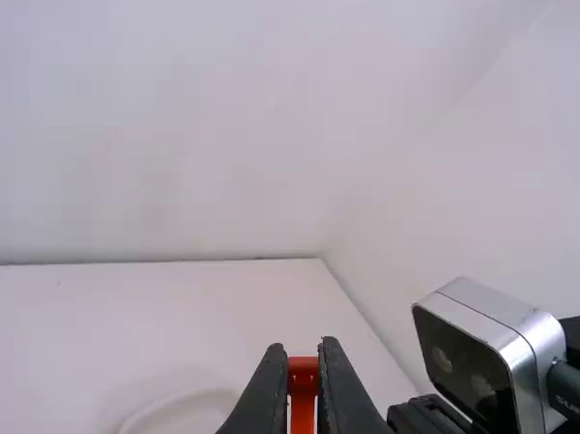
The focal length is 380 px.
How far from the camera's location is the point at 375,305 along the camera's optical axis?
98.8cm

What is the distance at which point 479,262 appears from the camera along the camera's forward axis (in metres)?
0.835

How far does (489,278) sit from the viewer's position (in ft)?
2.694

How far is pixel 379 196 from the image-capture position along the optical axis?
0.998m

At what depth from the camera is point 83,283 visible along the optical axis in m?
0.555

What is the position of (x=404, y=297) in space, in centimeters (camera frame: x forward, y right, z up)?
(93.8, 28.8, -20.4)

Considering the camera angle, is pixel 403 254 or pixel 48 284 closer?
pixel 48 284

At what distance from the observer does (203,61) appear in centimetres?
47.9

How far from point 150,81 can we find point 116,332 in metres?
0.339

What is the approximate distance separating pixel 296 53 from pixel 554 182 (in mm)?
599

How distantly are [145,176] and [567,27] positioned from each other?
0.875m

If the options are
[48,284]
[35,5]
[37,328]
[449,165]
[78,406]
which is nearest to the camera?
[35,5]

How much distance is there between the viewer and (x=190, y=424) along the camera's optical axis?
19.30 inches

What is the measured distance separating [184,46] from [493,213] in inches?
28.11

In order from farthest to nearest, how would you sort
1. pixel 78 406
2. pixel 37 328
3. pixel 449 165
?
pixel 449 165, pixel 37 328, pixel 78 406

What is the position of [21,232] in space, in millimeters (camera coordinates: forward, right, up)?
(507, -354, -21)

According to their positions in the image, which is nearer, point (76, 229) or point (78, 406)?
point (78, 406)

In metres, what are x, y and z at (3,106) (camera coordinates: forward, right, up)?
(0.392, -0.290, 0.112)

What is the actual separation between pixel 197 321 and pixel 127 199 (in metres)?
0.229

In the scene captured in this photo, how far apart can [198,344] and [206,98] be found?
374 mm

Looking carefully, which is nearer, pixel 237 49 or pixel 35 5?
pixel 35 5

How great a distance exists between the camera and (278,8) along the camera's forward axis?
19.02 inches

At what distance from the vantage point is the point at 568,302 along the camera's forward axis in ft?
2.388
